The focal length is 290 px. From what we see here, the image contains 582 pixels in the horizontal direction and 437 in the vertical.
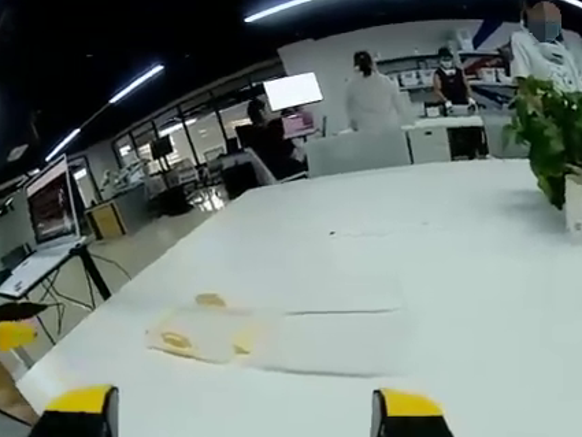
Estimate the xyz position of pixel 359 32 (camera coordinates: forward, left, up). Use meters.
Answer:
(4.134, -1.308, 3.216)

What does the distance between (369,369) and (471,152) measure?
12.156 feet

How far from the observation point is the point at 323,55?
174.92 inches

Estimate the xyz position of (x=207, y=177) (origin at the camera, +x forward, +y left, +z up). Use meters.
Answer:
(5.026, 1.487, 0.763)

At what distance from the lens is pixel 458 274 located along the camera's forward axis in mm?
386

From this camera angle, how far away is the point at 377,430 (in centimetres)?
7.7

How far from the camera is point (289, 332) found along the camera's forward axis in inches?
14.39

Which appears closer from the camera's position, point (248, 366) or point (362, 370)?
point (362, 370)

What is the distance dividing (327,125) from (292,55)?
4.729 feet

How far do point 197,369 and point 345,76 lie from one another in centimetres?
502.0

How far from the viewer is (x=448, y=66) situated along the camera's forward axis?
3.709 meters

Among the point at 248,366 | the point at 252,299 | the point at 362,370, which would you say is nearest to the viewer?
the point at 362,370

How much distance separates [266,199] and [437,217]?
26.10 inches

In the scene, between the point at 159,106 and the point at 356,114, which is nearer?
the point at 356,114

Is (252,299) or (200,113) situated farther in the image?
(200,113)

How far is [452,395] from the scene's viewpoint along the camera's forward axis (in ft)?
0.689

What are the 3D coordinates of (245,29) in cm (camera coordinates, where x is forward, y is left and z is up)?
(387.4, 57.0, 306.6)

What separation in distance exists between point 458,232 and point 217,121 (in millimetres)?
5241

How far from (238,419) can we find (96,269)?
0.811m

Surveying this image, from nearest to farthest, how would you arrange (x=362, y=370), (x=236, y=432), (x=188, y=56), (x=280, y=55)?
(x=236, y=432)
(x=362, y=370)
(x=188, y=56)
(x=280, y=55)

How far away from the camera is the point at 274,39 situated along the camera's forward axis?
177.96 inches

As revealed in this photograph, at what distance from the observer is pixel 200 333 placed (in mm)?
395

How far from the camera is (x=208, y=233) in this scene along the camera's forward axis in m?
0.861
